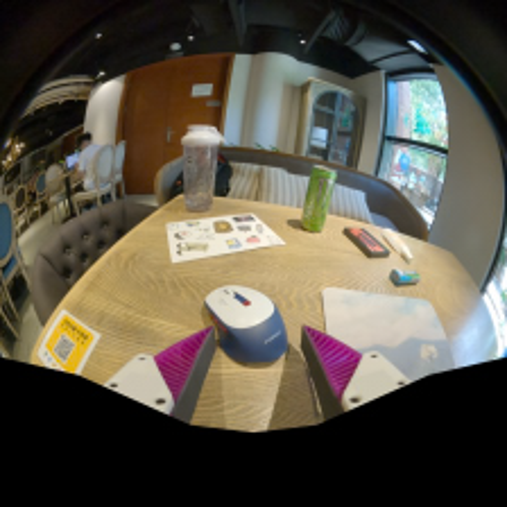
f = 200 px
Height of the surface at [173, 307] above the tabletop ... 0.0 cm
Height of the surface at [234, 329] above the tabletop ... 3.4 cm
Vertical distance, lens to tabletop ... 19.3 cm
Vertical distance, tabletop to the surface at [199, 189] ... 6.4 cm
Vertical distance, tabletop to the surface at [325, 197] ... 9.1 cm
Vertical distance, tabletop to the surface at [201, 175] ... 9.9 cm
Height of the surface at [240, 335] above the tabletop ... 3.1 cm
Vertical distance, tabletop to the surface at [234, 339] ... 2.6 cm
